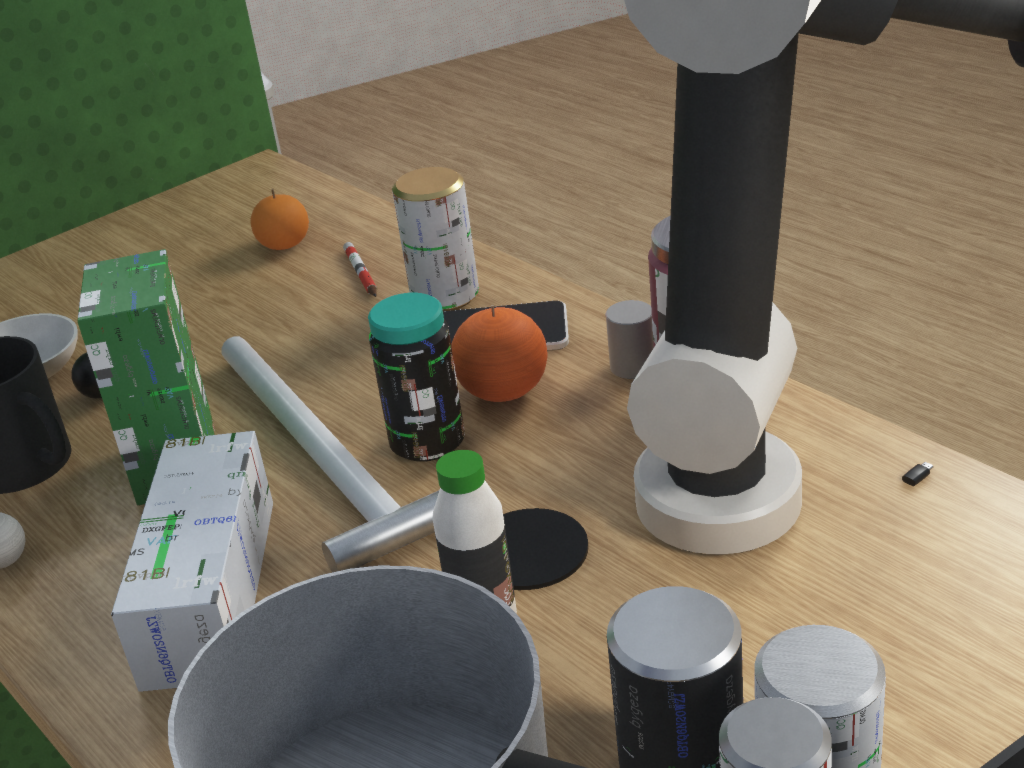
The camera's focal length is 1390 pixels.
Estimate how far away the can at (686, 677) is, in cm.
75.8
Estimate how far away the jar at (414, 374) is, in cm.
110.2
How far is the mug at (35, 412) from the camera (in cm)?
114.6
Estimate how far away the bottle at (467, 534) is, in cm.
88.6
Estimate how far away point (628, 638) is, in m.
0.76
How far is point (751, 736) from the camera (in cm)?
66.2
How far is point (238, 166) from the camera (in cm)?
165.3
